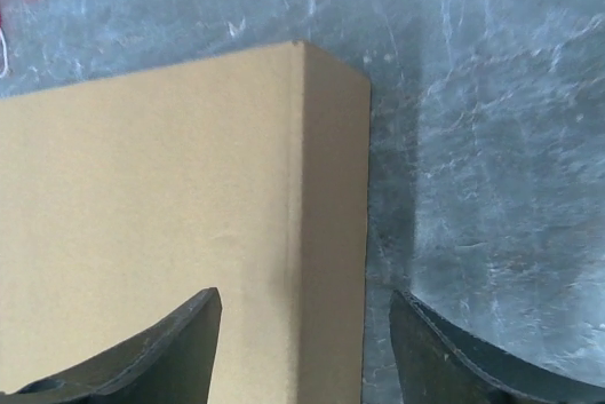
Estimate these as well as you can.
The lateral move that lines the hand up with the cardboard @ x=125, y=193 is 82 millimetres left.
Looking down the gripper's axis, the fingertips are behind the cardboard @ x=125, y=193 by 67 millimetres.
